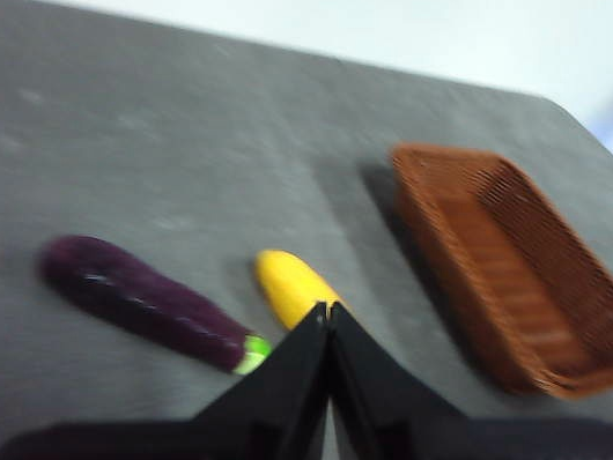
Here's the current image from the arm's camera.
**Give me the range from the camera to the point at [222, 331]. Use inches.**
14 in.

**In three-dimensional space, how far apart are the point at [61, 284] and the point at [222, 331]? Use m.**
0.10 m.

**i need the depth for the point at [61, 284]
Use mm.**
339 mm.

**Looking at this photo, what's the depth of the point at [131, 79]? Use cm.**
56 cm.

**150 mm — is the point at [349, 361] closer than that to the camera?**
Yep.

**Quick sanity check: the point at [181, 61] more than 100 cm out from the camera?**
Nope.

